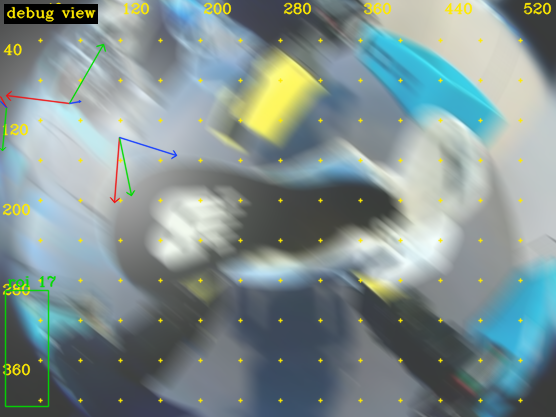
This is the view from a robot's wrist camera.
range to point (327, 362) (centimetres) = 15.5
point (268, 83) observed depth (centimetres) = 7.1
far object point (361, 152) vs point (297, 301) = point (361, 152)
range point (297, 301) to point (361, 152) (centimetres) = 23.1
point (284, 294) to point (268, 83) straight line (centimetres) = 19.2
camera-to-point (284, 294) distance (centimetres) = 18.9
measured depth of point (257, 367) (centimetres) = 15.4
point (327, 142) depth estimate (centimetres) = 26.6
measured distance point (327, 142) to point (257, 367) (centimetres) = 32.4
